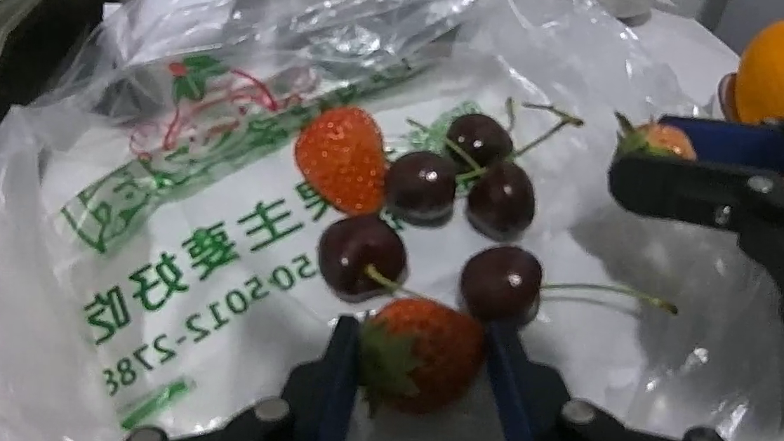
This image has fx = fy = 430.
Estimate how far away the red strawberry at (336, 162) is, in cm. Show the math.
True size ~ 3.2 cm
Endpoints: (298, 167), (384, 156)
Size in pixels = sqrt((384 - 298)**2 + (167 - 156)**2) = 87 px
Distance = focal length * true size / size in pixels = 430 * 3.2 / 87 = 15.8 cm
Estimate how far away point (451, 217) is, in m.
0.17
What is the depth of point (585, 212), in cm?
17.1
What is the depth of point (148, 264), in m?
0.14
